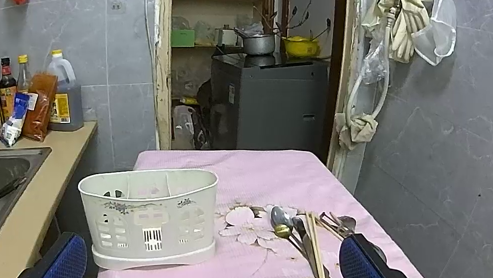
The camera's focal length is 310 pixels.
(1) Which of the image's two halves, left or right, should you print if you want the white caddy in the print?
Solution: left
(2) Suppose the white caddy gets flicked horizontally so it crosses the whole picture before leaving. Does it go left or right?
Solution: right
